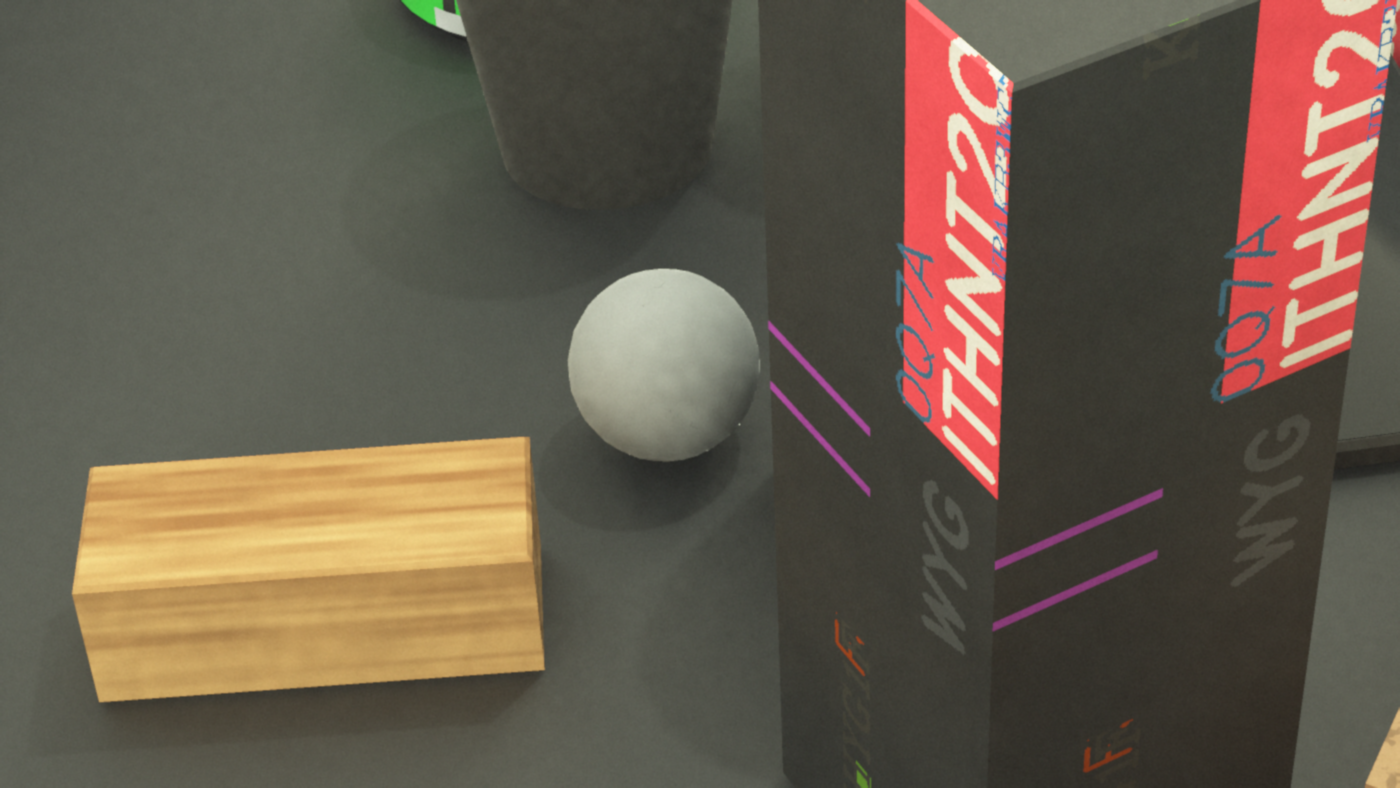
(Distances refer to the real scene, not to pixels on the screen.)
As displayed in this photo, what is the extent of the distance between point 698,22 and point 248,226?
0.13 m

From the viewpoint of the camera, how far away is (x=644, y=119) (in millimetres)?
716

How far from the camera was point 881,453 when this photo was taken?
491 millimetres

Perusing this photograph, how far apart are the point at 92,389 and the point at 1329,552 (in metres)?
0.29

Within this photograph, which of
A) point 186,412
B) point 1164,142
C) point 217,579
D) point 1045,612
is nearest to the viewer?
point 1164,142

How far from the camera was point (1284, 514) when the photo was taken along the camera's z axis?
1.639 ft

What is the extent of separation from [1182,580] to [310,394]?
0.26 meters

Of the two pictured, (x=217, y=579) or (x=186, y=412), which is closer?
(x=217, y=579)

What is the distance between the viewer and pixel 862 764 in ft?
1.80

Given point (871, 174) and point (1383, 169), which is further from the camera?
point (1383, 169)

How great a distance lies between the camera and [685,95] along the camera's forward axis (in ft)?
2.36

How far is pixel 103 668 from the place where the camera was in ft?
1.99

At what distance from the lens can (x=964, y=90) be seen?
0.42m

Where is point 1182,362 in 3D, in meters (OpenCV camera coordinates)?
(0.076, -0.005, 0.462)

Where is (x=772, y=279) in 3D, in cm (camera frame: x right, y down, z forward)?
(1.2, -2.0, 50.6)

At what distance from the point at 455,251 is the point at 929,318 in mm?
287

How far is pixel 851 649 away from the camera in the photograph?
1.754 feet
